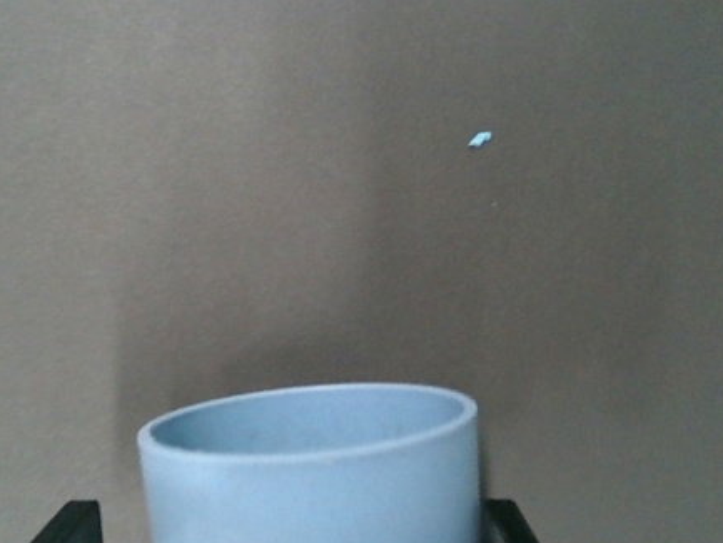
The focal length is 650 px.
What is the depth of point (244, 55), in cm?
20.2
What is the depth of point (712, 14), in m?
0.21
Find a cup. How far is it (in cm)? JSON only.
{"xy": [314, 510], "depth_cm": 11.7}
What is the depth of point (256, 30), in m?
0.20
